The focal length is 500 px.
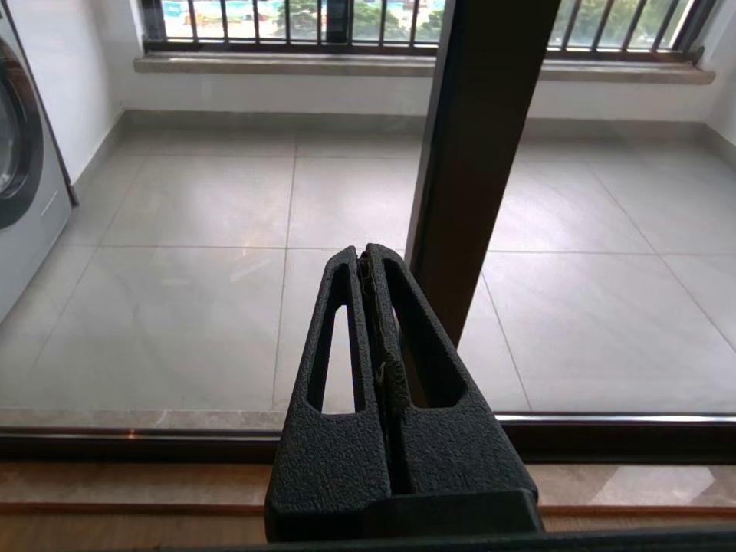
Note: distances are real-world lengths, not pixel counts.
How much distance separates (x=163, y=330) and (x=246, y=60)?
120.7 centimetres

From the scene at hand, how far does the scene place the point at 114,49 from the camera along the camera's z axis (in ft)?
6.065

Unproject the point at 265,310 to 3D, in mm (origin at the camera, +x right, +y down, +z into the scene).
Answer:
(-290, 94, 1348)

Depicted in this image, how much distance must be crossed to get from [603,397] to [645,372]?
15.3 cm

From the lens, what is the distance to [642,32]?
2.133 metres

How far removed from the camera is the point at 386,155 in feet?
6.499

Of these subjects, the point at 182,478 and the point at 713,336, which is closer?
the point at 182,478

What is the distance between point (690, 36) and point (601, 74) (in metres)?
0.346

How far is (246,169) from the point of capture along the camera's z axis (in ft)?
6.029

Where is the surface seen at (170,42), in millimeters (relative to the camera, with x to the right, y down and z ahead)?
(-814, -957, 1949)

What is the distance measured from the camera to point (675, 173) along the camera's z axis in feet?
6.366

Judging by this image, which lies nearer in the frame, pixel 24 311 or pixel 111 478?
pixel 111 478

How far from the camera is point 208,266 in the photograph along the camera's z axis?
1.446 meters

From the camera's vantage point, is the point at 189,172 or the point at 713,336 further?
the point at 189,172

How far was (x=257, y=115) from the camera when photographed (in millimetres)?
2052

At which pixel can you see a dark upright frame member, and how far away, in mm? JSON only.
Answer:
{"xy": [475, 154], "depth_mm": 570}

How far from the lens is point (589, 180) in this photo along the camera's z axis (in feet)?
6.258

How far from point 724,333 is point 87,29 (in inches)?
88.22
